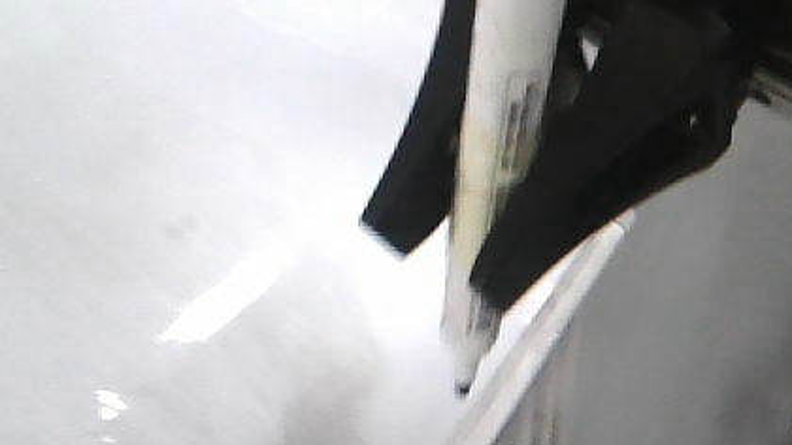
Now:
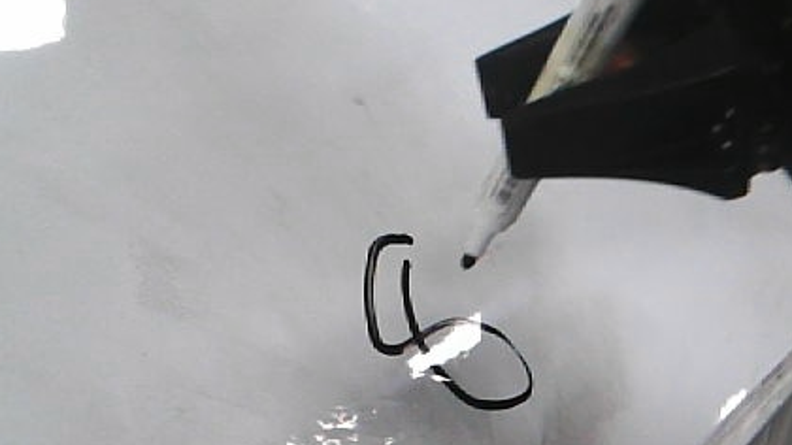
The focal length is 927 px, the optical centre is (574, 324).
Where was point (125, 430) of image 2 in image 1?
out of view
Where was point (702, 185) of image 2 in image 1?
moved
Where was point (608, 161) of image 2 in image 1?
moved
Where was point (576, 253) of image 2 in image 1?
[295, 216]
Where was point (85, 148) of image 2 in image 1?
out of view
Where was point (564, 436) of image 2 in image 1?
[314, 429]
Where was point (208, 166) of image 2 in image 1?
out of view
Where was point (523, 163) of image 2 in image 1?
moved
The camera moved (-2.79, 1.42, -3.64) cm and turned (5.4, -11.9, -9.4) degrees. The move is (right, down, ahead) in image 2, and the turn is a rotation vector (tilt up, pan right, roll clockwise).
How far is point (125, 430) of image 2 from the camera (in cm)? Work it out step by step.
In image 1: out of view, so can't triangulate
Estimated depth ≈ 26.4 cm
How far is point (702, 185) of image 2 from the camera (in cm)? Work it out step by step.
In image 1: it moved, so can't triangulate
Estimated depth ≈ 27.6 cm
